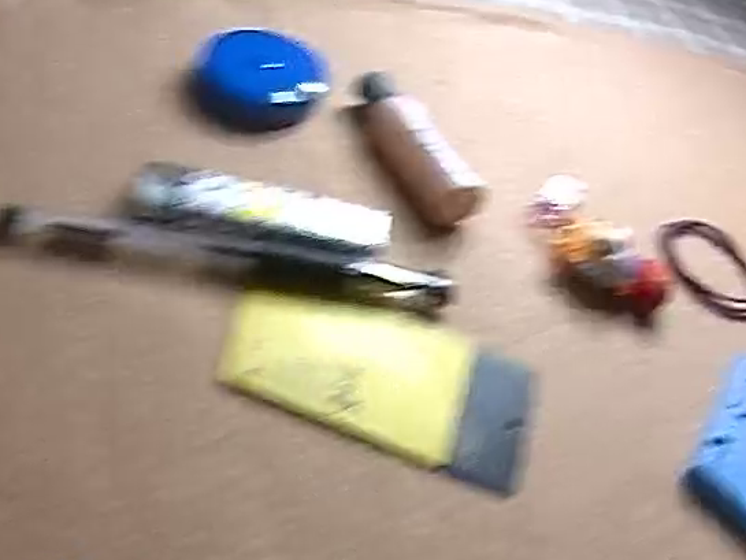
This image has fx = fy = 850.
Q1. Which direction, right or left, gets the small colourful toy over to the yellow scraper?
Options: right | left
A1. left

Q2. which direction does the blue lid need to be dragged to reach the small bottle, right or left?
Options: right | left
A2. right

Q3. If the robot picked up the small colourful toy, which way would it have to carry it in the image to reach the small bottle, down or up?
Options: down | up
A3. up

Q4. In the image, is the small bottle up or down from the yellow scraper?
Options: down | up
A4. up

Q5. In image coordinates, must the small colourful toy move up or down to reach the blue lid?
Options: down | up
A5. up

